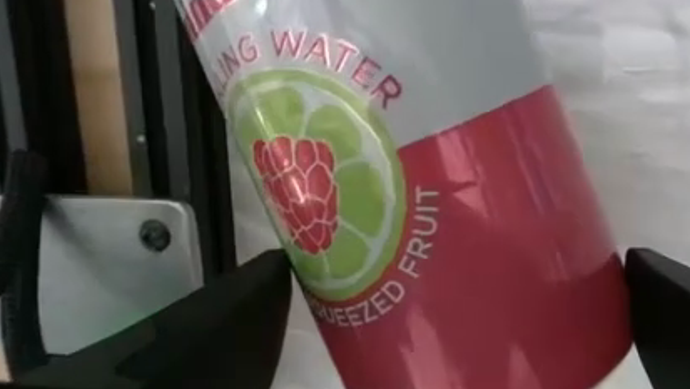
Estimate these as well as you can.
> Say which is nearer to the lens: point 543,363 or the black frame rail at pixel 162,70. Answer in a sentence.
Point 543,363 is closer.
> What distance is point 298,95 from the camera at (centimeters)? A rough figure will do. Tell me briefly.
Approximately 8 centimetres.
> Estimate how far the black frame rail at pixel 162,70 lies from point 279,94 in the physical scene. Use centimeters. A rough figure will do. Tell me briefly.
Straight line: 9 centimetres.
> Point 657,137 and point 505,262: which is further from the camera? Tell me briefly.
Point 657,137.
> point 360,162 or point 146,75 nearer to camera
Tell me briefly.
Point 360,162, by the look of it.
